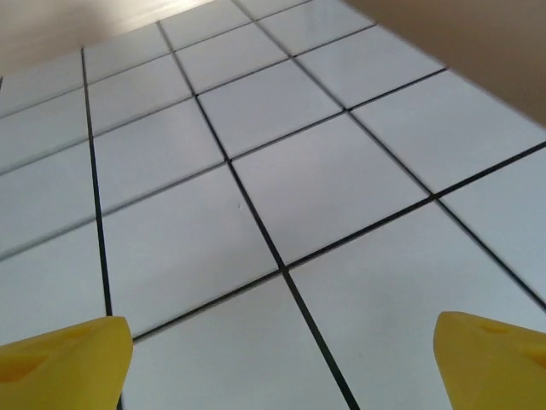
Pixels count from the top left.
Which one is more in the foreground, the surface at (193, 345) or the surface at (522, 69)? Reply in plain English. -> Should be the surface at (193, 345).
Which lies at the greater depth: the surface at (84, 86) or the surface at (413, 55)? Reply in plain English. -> The farther one is the surface at (84, 86).
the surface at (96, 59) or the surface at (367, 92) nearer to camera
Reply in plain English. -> Going with the surface at (367, 92).
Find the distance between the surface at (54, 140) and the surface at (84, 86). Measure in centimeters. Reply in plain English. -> Looks like 8.6 cm.
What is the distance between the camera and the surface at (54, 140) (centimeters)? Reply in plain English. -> I'd estimate 30.6 cm.
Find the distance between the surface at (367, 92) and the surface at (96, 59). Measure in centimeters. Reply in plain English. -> roughly 31.8 cm
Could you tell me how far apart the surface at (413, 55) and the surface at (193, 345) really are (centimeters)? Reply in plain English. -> Looks like 28.7 cm.
